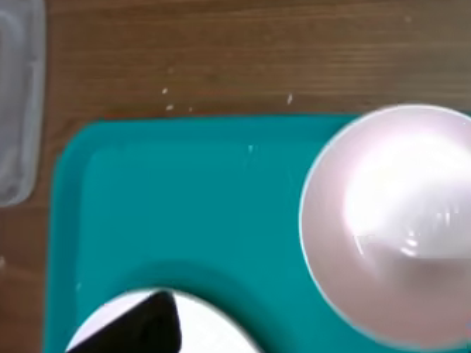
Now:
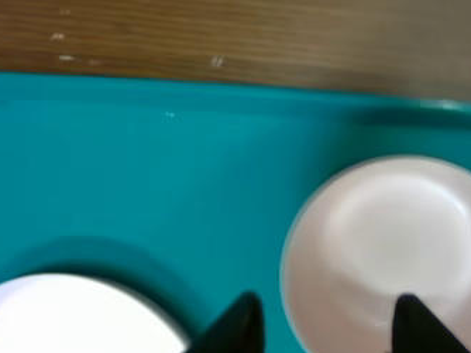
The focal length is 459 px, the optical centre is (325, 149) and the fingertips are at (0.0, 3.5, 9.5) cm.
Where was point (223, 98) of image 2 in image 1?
[295, 128]
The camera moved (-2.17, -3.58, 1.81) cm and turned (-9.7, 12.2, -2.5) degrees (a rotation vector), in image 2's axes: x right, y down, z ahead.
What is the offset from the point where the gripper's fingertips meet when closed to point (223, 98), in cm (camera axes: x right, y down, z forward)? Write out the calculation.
In image 1: (295, 128)
Lens distortion: small
Corrected for the turn = (295, 128) rotated by (9.7, -12.2, 2.5) degrees = (195, 43)
Disparity in y = 43 − 98 = -55 px
Pixels from centre = 43 − 149 = -106 px
Depth = (focal length × move down − pixels from centre × move ahead) ÷ disparity = (459 × (-3.58) − (-106) × 1.81) ÷ (-55) = (-1643.22 − (-191.86)) ÷ (-55) = -1451.36 ÷ (-55) = 26.4 cm
Right of the camera = (x − centre x) × depth ÷ focal length = (223 − 325) × 26.4 ÷ 459 = -5.9 cm
Down from the camera = (y − centre y) × depth ÷ focal length = (98 − 149) × 26.4 ÷ 459 = -2.9 cm
Offset = (right, down, depth) − fingertips = (-5.9, -2.9, 26.4) − (0.0, 3.5, 9.5) = (-5.9, -6.4, 16.9) cm
Between the fingers? no
